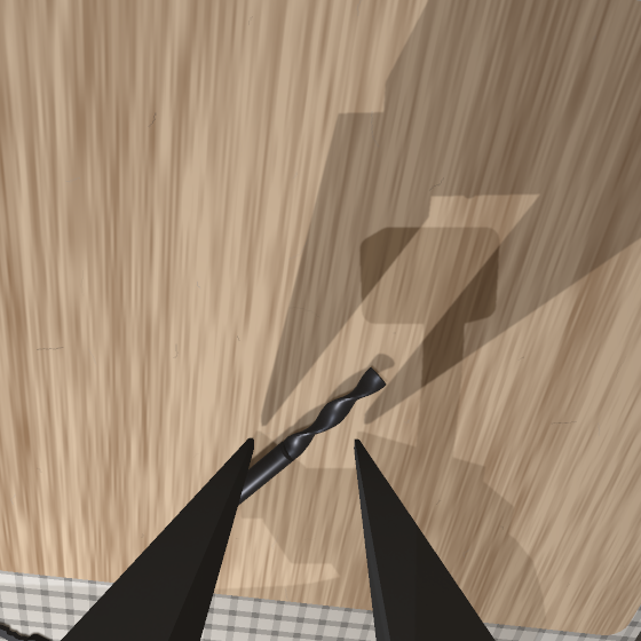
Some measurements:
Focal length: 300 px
As far as I can tell, the spot at x=340, y=374 is 0.159m from the camera.
Of the spot at x=588, y=313 and the spot at x=74, y=37, the one in front from the camera's view is the spot at x=74, y=37.
In terms of distance to the camera, between the spot at x=145, y=496 and the spot at x=505, y=286 the larger belongs to the spot at x=145, y=496.
The spot at x=598, y=24 sits 0.121m from the camera.
From where the picture was taken, the spot at x=392, y=397 is about 0.163m away.
The distance of the spot at x=392, y=397 from the spot at x=145, y=496 is about 0.155m.
